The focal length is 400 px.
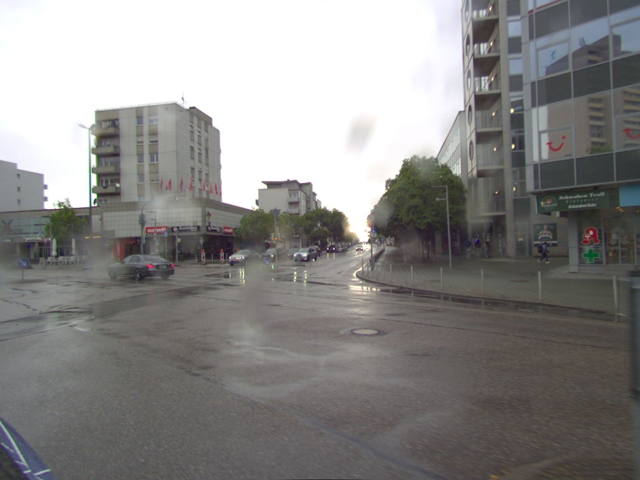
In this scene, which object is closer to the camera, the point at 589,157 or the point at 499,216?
the point at 589,157

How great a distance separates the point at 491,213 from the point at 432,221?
1405 cm

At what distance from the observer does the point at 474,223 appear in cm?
4578

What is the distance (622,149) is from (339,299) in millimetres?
15377

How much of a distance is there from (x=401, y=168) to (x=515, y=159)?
1087 centimetres

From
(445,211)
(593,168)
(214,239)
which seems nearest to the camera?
(593,168)

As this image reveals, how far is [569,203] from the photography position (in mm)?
19980

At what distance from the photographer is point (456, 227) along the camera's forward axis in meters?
35.4

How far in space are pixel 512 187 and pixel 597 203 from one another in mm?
16688

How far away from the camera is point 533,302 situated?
42.0 ft

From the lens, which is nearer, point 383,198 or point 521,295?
point 521,295

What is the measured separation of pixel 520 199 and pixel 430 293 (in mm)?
25576

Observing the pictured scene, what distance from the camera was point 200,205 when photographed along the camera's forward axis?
170ft

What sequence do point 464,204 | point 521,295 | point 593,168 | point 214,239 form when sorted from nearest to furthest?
point 521,295
point 593,168
point 464,204
point 214,239

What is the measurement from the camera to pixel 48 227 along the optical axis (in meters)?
54.5

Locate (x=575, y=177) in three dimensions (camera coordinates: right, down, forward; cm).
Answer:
(1260, -301, 1949)

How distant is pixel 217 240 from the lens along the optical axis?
60801 mm

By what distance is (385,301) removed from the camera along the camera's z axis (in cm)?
1343

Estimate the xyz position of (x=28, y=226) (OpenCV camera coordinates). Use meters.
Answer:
(-43.88, -2.04, 60.79)

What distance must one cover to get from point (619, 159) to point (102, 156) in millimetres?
67432

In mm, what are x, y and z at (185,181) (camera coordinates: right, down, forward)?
(-21415, -8993, 63959)

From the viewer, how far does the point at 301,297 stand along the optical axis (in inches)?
561

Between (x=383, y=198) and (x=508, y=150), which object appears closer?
(x=508, y=150)
